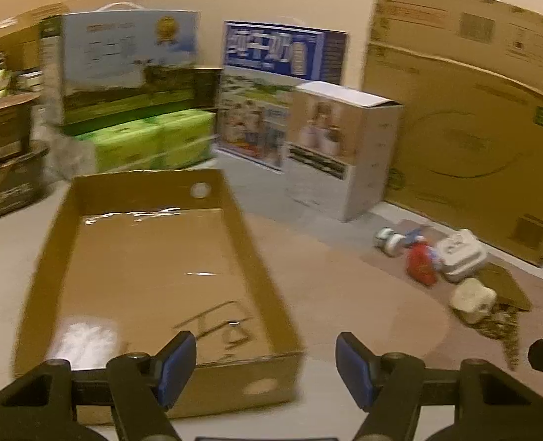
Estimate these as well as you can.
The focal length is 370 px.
estimated depth of point <466, 320>	14.8in
extra depth of point <243, 28> over point <514, 427>	22.6in
additional distance point <264, 294> beyond point <36, 393>	10.3in
depth at point <495, 226>	20.8in
estimated depth of point <542, 229>	18.9in
Euclidean distance point <542, 229> to point <36, 393>	25.4in
